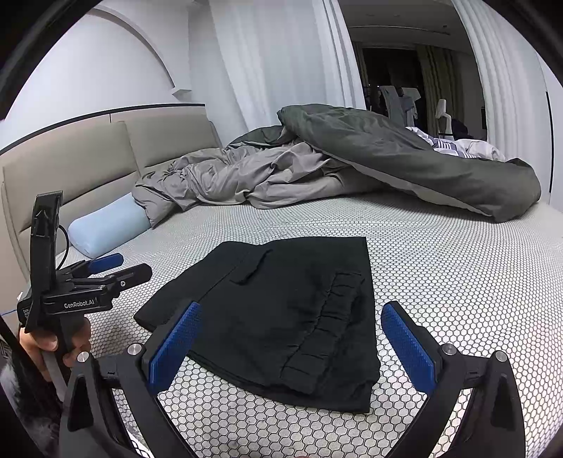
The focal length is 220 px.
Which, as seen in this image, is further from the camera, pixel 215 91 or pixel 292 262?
pixel 215 91

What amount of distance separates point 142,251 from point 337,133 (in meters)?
0.669

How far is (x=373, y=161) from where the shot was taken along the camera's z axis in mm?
526

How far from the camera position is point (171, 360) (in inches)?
2.80

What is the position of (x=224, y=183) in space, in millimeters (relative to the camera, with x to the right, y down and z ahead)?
(-245, -215, 804)

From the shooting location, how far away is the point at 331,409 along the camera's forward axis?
0.432ft

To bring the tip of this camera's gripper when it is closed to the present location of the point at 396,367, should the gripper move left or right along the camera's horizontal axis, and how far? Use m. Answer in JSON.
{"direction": "right", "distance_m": 0.098}

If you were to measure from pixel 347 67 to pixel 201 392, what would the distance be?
5.889 feet

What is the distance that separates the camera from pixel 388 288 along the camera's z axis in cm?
27.1

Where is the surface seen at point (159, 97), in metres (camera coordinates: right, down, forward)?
(-1.082, -1.192, 1.312)

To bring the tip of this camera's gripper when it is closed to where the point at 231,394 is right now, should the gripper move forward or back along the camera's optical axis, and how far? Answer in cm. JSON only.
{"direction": "forward", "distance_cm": 2.9}

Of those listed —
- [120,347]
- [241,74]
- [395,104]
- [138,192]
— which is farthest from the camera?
[395,104]

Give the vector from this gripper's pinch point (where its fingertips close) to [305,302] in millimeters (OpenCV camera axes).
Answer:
(18, 32, 101)

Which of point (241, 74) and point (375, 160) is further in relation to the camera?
point (241, 74)

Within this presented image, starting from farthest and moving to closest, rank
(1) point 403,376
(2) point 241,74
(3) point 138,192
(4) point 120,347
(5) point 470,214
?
(2) point 241,74
(3) point 138,192
(5) point 470,214
(4) point 120,347
(1) point 403,376

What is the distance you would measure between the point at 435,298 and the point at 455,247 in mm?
159

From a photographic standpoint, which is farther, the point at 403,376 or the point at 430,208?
the point at 430,208

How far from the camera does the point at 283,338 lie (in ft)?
0.620

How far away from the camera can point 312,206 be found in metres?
0.647

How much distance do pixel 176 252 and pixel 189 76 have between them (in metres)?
2.029

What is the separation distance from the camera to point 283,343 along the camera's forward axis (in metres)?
0.183

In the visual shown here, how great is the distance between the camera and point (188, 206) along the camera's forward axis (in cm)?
87.0

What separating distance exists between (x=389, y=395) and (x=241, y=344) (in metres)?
0.144

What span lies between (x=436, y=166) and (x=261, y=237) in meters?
0.466

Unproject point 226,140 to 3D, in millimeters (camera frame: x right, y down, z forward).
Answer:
(-540, -878, 1751)

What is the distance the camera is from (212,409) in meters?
0.142

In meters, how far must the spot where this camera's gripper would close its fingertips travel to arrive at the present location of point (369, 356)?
0.105
